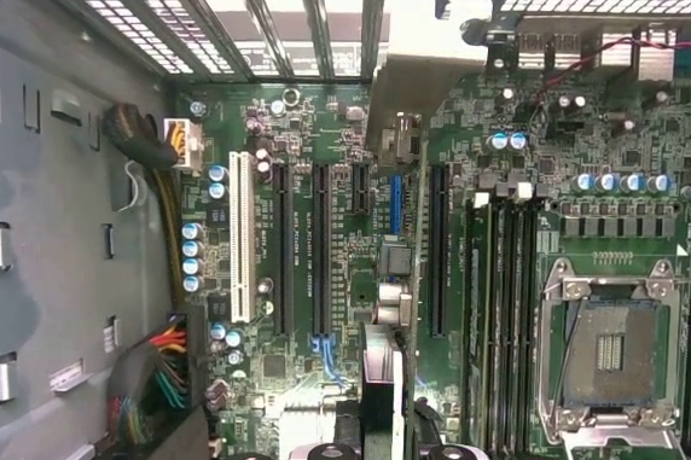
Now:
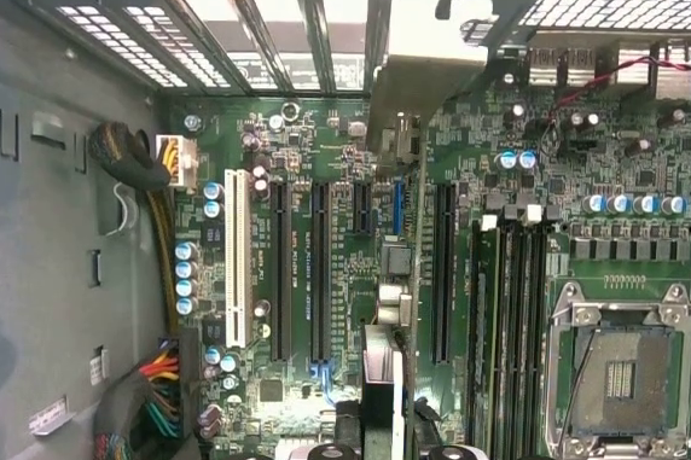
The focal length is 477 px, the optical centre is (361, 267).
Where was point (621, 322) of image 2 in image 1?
[610, 297]
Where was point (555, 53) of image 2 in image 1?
[542, 38]
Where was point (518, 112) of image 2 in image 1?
[508, 96]
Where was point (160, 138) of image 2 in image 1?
[167, 121]
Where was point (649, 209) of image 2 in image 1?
[635, 187]
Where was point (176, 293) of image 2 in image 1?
[183, 271]
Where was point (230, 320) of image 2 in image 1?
[234, 296]
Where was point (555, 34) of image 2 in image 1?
[541, 19]
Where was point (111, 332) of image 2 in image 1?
[123, 303]
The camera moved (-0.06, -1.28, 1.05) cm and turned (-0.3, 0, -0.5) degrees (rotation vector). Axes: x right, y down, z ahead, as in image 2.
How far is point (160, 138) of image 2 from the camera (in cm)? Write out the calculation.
In image 1: (167, 121)
Lens distortion: small
Corrected for the turn = (167, 121) rotated by (0.3, 0, 0.5) degrees = (168, 117)
Shift in y = 117 - 138 = -21 px
Pixels from centre = 117 - 267 = -150 px
Depth = (focal length × move down - pixels from centre × move ahead) / shift = (477 × (-1.28) - (-150) × 1.05) / (-21) = (-610.56 - (-157.5)) / (-21) = -453.06 / (-21) = 21.6 cm
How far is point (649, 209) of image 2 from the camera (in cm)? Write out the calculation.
In image 1: (635, 187)
Lens distortion: small
Corrected for the turn = (635, 187) rotated by (0.3, 0, 0.5) degrees = (636, 187)
Shift in y = 187 - 209 = -22 px
Pixels from centre = 187 - 267 = -80 px
Depth = (focal length × move down - pixels from centre × move ahead) / shift = (477 × (-1.28) - (-80) × 1.05) / (-22) = (-610.56 - (-84)) / (-22) = -526.56 / (-22) = 23.9 cm
